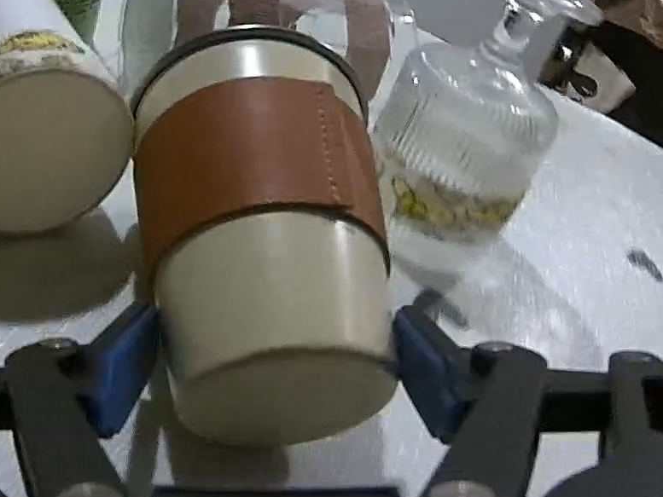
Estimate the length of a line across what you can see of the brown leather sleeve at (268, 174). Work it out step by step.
Actual span ≈ 5.6 cm
Opposite edges: (135, 183), (374, 167)
Span in the image = √((374 - 135)² + (183 - 167)²) = 240 px
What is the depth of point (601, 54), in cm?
102.4
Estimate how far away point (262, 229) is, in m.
0.123
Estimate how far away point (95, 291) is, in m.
0.188
